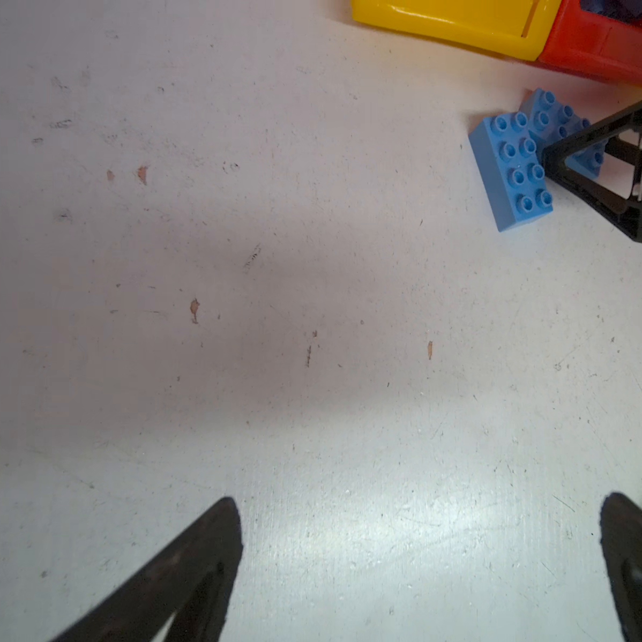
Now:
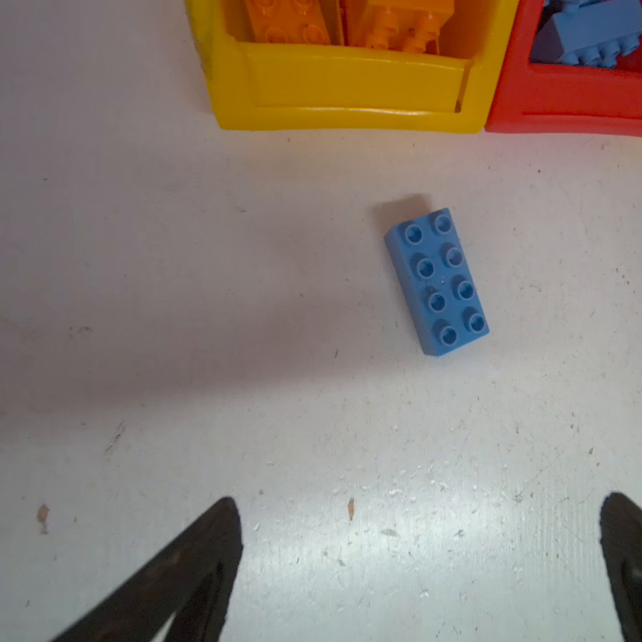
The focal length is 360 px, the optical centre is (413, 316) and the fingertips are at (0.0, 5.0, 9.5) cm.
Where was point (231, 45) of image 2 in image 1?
out of view
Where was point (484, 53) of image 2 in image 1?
out of view
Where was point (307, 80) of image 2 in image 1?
out of view
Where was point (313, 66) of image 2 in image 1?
out of view
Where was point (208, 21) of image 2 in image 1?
out of view
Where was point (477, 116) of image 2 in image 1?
[536, 44]
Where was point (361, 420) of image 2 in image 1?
[439, 279]
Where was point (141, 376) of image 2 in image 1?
[275, 211]
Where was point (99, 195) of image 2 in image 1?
[252, 66]
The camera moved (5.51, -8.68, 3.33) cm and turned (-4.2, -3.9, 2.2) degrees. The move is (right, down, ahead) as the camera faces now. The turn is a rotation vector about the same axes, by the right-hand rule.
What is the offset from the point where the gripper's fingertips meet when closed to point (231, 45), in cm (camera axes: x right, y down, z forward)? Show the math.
In image 1: out of view, so can't triangulate
Estimated depth: about 12.9 cm
Right of the camera: about -6.6 cm
Down from the camera: about -9.1 cm
Offset = (right, down, depth) - fingertips = (-6.6, -9.1, 12.9) - (0.0, 5.0, 9.5) = (-6.6, -14.1, 3.4) cm
Between the fingers? no
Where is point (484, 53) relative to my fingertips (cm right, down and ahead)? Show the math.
In image 1: out of view, so can't triangulate
Estimated depth: about 15.4 cm
Right of the camera: about 3.0 cm
Down from the camera: about -10.5 cm
Offset = (right, down, depth) - fingertips = (3.0, -10.5, 15.4) - (0.0, 5.0, 9.5) = (3.0, -15.5, 5.9) cm
Between the fingers? no
